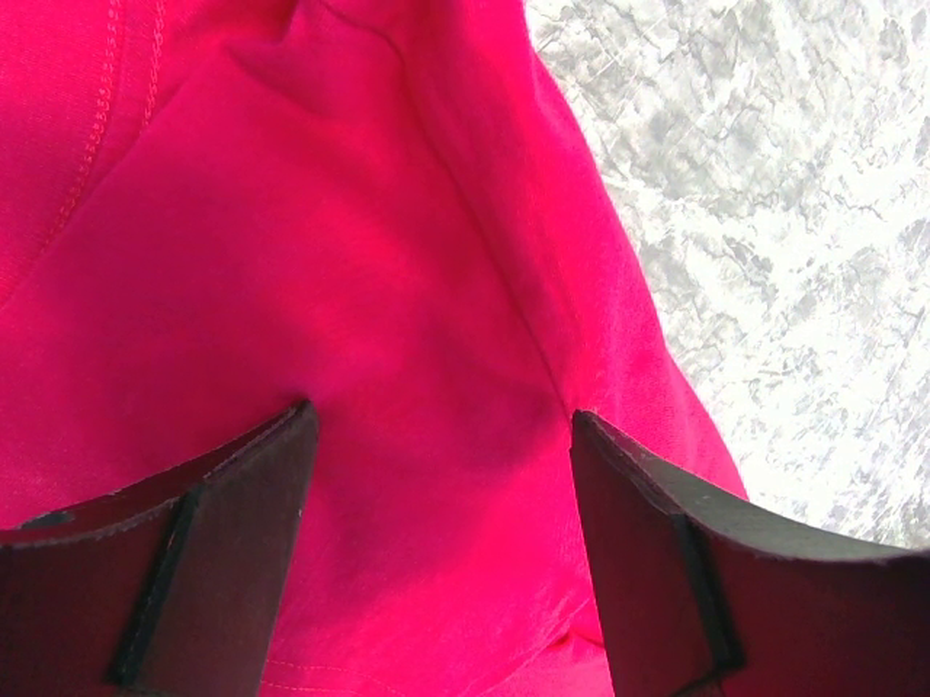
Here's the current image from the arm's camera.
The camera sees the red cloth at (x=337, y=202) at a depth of 0.136 metres.
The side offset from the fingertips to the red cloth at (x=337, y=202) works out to 0.024 metres to the left.
